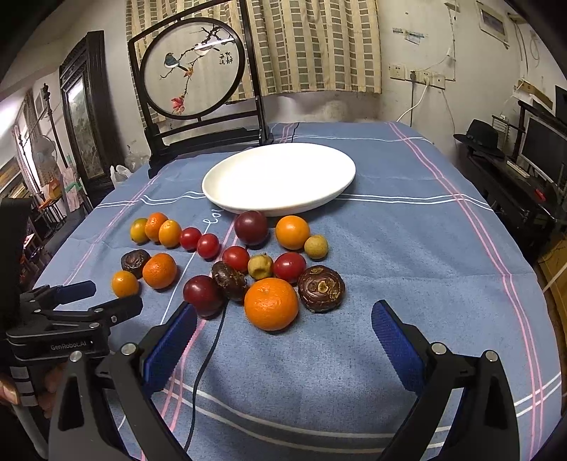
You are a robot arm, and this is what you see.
**Question:** Camera distance of the spot at pixel <142, 266>? Roughly is fine.
**Answer:** 24 cm

**Question:** Where in the image can you see the plate?
**Answer:** <280, 209>

**Question:** What's the distance from my viewpoint to the brown wrinkled fruit near <321, 288>? Roughly is fine.
**Answer:** 18 cm

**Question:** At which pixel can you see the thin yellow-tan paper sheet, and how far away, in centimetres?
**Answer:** No thin yellow-tan paper sheet in view, so I can't say.

**Question:** Locate an orange mandarin with one point.
**Answer:** <271, 303>

